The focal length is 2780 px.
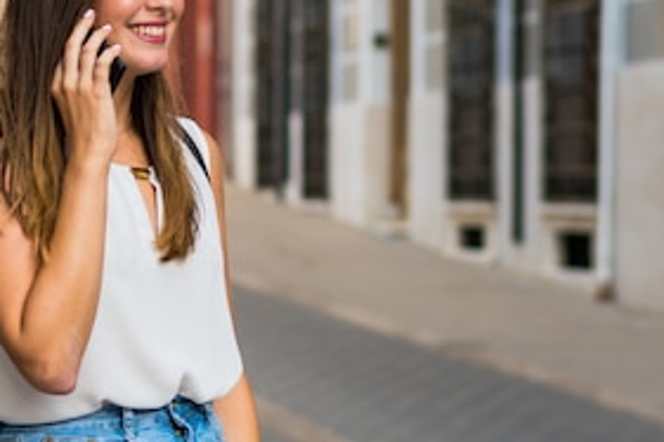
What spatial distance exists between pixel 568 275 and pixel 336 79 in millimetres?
7685

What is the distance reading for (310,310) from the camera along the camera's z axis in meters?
16.9

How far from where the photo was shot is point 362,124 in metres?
25.6

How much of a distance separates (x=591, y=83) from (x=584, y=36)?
348 mm

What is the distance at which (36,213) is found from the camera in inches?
135

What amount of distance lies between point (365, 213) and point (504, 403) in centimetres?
1302

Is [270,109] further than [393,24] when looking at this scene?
Yes

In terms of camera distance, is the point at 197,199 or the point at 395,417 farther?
the point at 395,417

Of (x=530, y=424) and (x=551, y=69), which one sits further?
(x=551, y=69)

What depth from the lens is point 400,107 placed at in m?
25.3

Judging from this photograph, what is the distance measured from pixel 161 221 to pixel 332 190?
23413 mm

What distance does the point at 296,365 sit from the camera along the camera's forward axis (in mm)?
13785

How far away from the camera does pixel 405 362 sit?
14.1 meters

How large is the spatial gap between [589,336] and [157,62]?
12368 millimetres

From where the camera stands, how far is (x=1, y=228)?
3.42 meters

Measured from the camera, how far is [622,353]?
14.8 meters

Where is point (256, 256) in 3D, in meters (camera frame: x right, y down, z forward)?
(-0.58, 0.27, 21.38)

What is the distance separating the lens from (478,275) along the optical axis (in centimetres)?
2012

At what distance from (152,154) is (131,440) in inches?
15.8

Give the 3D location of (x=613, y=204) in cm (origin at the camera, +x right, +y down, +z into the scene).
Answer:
(188, -11, 1859)

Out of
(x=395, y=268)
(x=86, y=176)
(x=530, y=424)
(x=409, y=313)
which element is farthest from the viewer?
(x=395, y=268)

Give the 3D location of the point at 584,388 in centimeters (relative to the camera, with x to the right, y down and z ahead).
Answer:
(119, 79, 1305)

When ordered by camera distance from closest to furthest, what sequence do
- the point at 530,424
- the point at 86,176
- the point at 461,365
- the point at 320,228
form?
1. the point at 86,176
2. the point at 530,424
3. the point at 461,365
4. the point at 320,228
